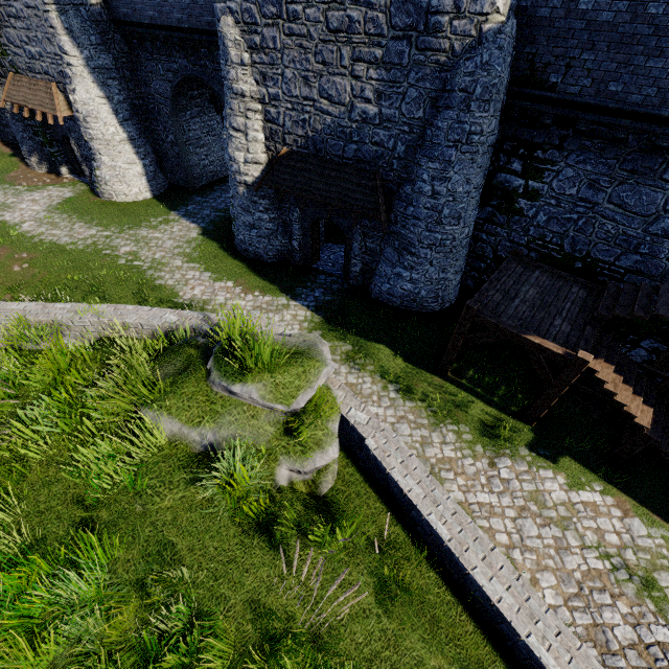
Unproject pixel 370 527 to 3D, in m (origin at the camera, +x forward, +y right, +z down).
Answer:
(4.38, 0.47, 2.52)

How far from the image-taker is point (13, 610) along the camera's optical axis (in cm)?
364

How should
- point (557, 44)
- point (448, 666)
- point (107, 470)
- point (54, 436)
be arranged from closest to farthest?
point (448, 666), point (107, 470), point (54, 436), point (557, 44)

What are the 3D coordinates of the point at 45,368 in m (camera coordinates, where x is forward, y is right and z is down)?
(5.93, -5.12, 0.60)

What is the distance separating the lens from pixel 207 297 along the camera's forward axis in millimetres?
15078

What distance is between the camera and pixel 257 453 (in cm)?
489

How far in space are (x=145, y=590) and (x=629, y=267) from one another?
14974mm

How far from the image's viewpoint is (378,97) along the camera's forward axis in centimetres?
1091

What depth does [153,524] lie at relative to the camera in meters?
4.28

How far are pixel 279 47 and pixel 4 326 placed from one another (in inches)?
465

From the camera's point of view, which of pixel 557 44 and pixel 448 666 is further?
pixel 557 44

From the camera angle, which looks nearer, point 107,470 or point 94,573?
point 94,573

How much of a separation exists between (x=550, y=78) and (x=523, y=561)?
1295 cm

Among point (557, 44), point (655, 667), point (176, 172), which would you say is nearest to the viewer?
point (655, 667)

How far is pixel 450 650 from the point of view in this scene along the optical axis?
3.74 metres

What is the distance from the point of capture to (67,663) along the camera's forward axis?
11.1ft

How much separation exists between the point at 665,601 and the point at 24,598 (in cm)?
1174

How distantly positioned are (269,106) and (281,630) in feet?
50.6

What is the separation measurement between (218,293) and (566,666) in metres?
15.1

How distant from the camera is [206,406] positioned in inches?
196

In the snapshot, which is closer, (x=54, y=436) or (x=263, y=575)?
(x=263, y=575)

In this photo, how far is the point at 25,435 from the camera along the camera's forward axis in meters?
5.01

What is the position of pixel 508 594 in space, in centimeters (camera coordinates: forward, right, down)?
(397, 207, 309)
